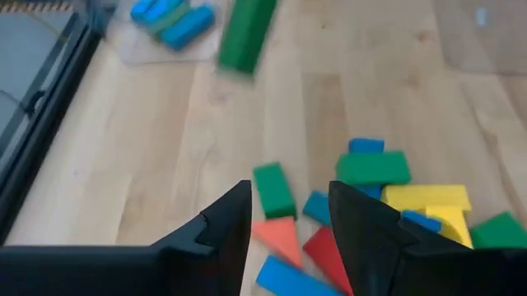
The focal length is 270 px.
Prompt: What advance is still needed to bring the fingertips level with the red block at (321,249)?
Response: 9.1 centimetres.

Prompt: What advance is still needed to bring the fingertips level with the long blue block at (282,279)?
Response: 7.0 centimetres.

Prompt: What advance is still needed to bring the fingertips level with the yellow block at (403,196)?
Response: 11.6 centimetres.

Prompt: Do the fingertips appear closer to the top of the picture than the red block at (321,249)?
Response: Yes.

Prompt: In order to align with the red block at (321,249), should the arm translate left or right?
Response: Right.

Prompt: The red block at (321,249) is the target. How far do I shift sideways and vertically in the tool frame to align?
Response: 3.8 centimetres right, 10.4 centimetres down.

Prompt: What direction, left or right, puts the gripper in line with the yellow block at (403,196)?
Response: Right.

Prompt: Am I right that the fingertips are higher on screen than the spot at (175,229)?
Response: Yes.

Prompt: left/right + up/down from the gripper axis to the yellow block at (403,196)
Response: 11.5 centimetres right, 6.6 centimetres down.

